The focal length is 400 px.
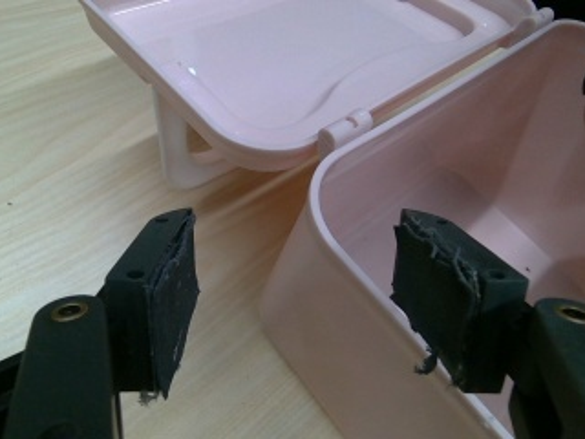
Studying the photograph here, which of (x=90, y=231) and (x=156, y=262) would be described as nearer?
(x=156, y=262)

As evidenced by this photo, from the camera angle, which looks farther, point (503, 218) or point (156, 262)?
point (503, 218)

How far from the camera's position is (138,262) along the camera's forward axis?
7.5 centimetres

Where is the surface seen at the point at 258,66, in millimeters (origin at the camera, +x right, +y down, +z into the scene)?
(-17, -77, 199)

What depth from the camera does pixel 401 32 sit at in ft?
0.79

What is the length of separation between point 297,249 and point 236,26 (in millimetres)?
139

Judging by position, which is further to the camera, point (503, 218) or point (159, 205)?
point (503, 218)

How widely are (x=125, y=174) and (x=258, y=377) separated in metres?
0.15

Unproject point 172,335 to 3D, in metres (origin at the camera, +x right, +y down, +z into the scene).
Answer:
(-0.025, 0.024, 0.080)

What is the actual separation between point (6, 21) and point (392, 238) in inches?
13.22

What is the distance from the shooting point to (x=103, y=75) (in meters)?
0.29

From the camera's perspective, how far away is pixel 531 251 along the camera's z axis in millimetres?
303

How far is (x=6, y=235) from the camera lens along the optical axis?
0.21 meters

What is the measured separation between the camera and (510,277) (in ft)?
0.24

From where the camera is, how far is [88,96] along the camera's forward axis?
0.28 metres

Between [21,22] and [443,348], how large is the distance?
36.8cm

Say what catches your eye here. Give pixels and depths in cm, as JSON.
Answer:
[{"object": "box wall", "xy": [351, 266], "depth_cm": 11.9}]

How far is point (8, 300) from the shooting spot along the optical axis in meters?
0.20
